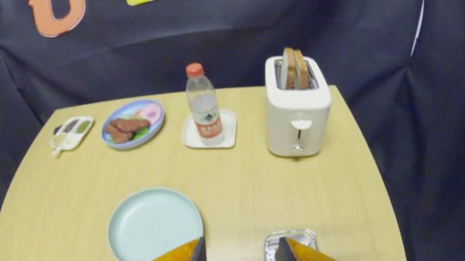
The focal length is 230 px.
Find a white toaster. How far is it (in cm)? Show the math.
Location: (296, 109)
Edge pixels: (267, 107), (331, 105)
Size in the image = √((331 - 267)² + (107 - 105)²) = 64 px
Real size ≈ 11.7 cm
Depth = focal length · real size / size in the image = 230 · 11.7 / 64 = 42.0 cm
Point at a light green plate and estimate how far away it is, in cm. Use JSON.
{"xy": [155, 228], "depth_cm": 40.0}
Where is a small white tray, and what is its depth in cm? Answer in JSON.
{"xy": [72, 134], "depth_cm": 60.6}
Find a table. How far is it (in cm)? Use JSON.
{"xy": [239, 182], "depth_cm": 47.7}
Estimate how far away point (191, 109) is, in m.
0.46
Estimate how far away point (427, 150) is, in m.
0.63
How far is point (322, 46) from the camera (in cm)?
68.2
